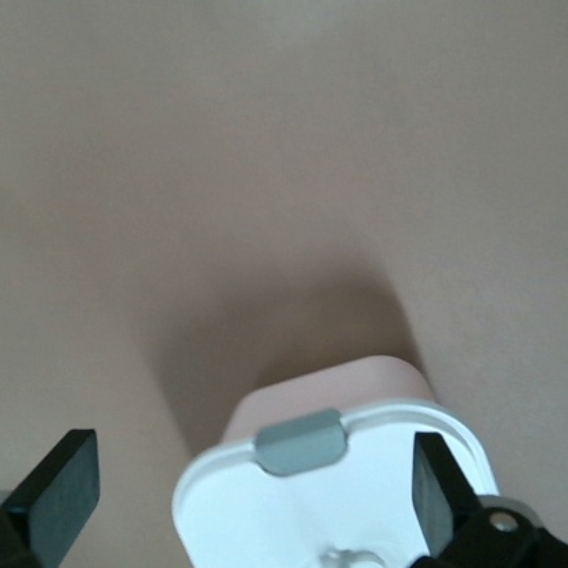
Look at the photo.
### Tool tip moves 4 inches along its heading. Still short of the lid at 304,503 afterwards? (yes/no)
yes

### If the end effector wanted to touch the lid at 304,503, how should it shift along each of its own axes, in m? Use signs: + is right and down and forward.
(0.021, 0.137, 0.214)

